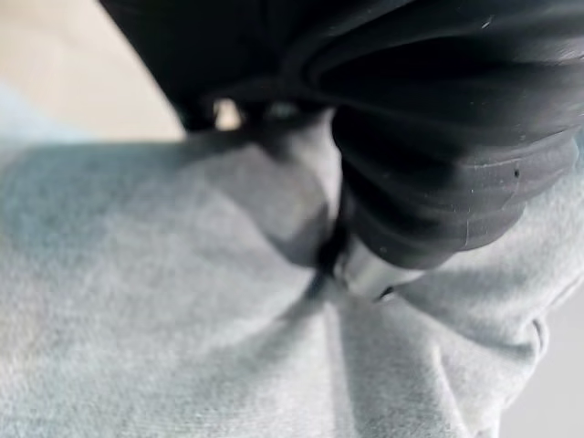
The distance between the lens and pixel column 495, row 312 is 9.6 cm.
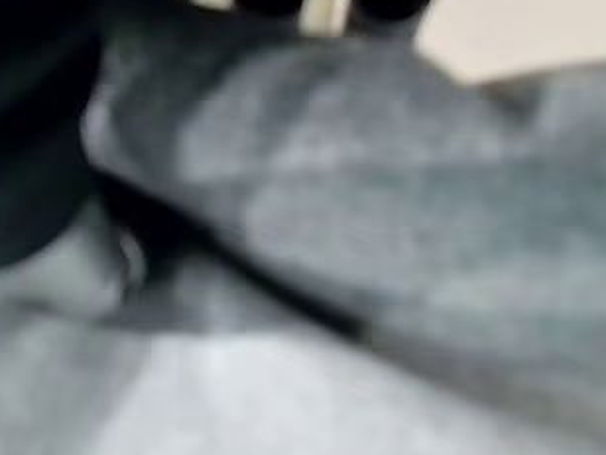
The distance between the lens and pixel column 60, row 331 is 9.9 cm.
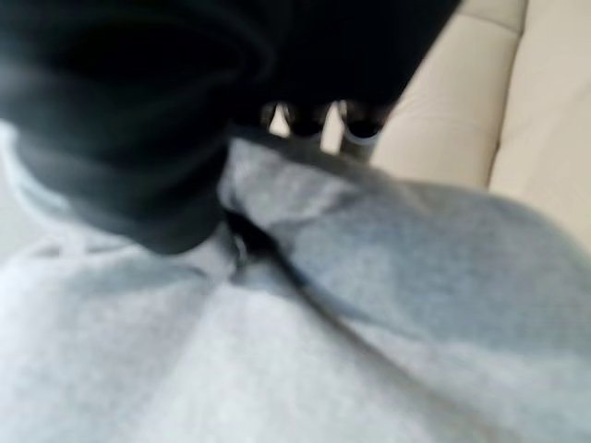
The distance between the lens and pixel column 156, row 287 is 8.6 cm.
